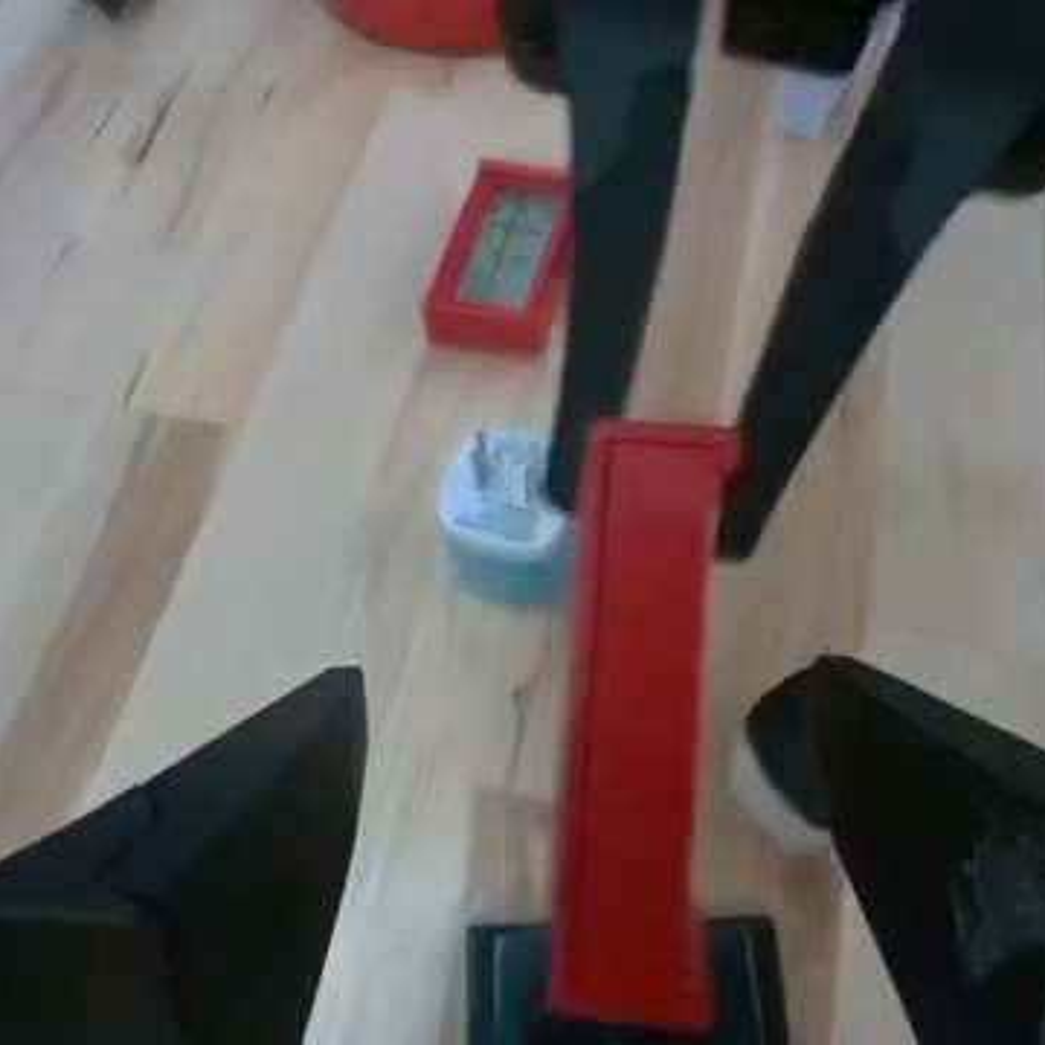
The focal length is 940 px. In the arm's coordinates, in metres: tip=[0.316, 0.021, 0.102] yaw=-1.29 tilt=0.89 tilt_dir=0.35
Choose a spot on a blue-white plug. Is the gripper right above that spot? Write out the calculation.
Blue-white plug: pixel (503, 523)
Going straight down, the gripper lands at: (598, 696)
Gap right in the picture ≈ -0.018 m
Gap up in the picture ≈ 0.070 m
Picture right, in the arm's axes = (cos(yaw), sin(yaw)) = (cos(-1.29), sin(-1.29)) = (0.277, -0.961)
Picture up, in the arm's axes = (-sin(yaw), cos(yaw)) = (0.961, 0.277)
Move = gap right × picture right + gap up × picture up = -0.018 × (0.277, -0.961) + 0.070 × (0.961, 0.277) = (0.062, 0.037) m
Target = tip + move = (0.316, 0.021) + (0.062, 0.037) = (0.378, 0.058) m
Distance to move = √(0.062² + 0.037²) = 0.072 m
Lined up (within 0.02 m)? 0.072 ≥ 0.02, so no
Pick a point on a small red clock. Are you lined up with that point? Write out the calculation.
Small red clock: pixel (506, 248)
Going straight down, the gripper lands at: (598, 696)
Gap right in the picture ≈ -0.020 m
Gap up in the picture ≈ 0.176 m
Picture right, in the arm's axes = (cos(yaw), sin(yaw)) = (cos(-1.29), sin(-1.29)) = (0.277, -0.961)
Picture up, in the arm's axes = (-sin(yaw), cos(yaw)) = (0.961, 0.277)
Move = gap right × picture right + gap up × picture up = -0.020 × (0.277, -0.961) + 0.176 × (0.961, 0.277) = (0.164, 0.068) m
Target = tip + move = (0.316, 0.021) + (0.164, 0.068) = (0.480, 0.089) m
Distance to move = √(0.164² + 0.068²) = 0.178 m
Lined up (within 0.02 m)? 0.178 ≥ 0.02, so no
